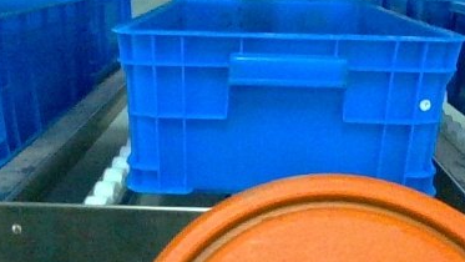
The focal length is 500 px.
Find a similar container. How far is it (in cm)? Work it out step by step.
Location: (253, 90)
Edges: (129, 94), (444, 94)
Span in pixels = 444 - 129 = 315 px
Actual span: about 29.2 cm
Distance = focal length * actual span / span in pixels = 500 * 29.2 / 315 = 46.3 cm
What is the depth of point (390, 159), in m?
0.48
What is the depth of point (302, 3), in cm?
82.9
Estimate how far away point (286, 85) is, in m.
0.44
